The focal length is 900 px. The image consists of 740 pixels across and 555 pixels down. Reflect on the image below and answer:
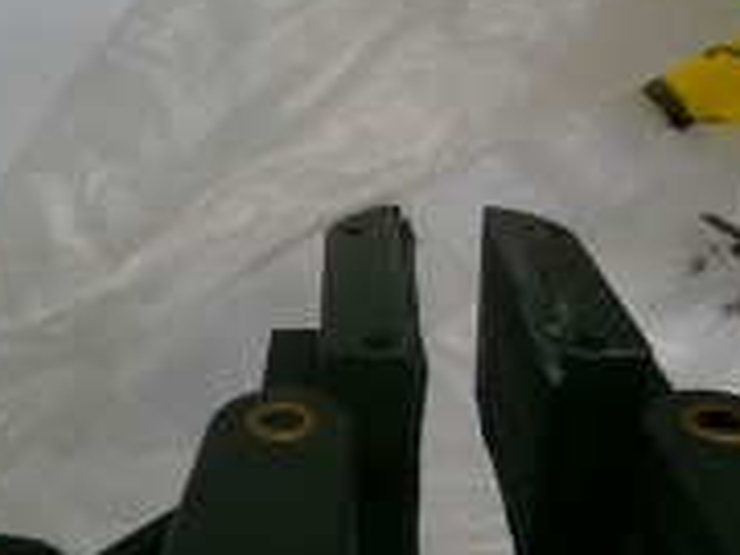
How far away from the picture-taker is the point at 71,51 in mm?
185

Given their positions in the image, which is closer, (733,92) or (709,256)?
(709,256)

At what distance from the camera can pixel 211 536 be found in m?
0.061

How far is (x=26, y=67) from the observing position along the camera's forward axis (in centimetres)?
18.0

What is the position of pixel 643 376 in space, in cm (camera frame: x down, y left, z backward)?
(0.8, -2.3, -7.5)

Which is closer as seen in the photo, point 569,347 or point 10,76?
point 569,347

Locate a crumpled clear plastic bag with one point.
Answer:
[306, 88]

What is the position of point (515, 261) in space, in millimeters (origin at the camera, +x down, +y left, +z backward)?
(-2, -15, -90)

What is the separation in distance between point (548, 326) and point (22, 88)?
0.138 meters

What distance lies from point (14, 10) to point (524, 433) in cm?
15.4

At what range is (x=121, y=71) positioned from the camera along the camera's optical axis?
181 mm

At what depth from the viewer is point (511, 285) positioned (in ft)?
0.287

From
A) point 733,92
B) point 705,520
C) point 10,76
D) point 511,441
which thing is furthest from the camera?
point 733,92

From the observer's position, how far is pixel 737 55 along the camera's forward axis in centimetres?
22.0

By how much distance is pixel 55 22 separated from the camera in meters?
0.187

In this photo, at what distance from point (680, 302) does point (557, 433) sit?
0.119m

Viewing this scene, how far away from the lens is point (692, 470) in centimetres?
6.7
